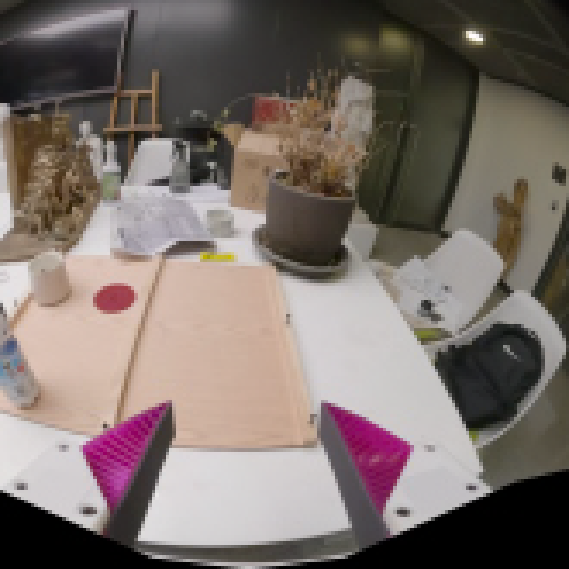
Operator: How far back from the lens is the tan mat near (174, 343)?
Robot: The tan mat near (174, 343) sits about 0.484 meters away.
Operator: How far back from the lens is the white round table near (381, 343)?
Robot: The white round table near (381, 343) sits about 0.600 meters away.
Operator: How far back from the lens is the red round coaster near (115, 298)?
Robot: The red round coaster near (115, 298) sits about 0.541 meters away.
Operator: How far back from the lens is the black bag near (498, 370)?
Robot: The black bag near (498, 370) sits about 0.761 meters away.
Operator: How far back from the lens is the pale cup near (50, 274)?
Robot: The pale cup near (50, 274) sits about 0.444 meters away.
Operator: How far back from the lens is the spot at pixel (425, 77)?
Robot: The spot at pixel (425, 77) sits about 2.552 meters away.
